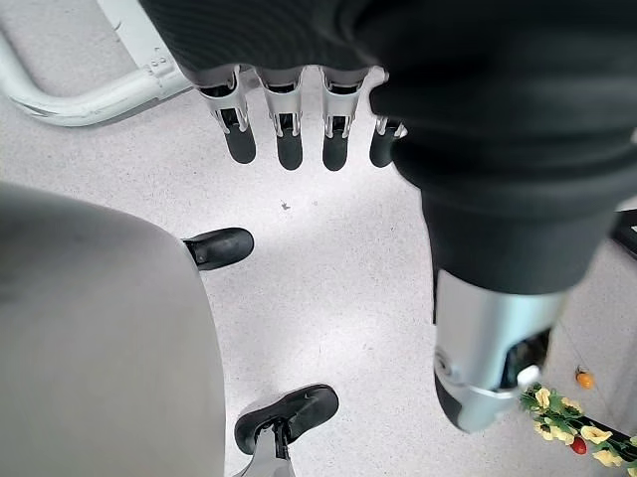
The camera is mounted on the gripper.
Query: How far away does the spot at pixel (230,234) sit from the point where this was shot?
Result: 55 centimeters.
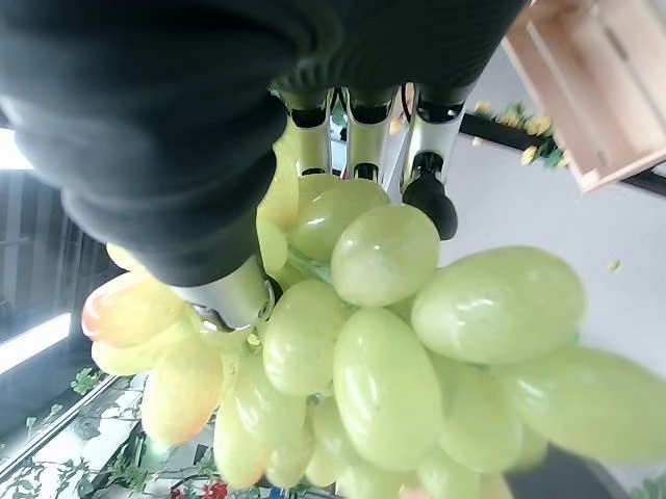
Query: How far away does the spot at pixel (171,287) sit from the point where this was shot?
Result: 8 centimeters.
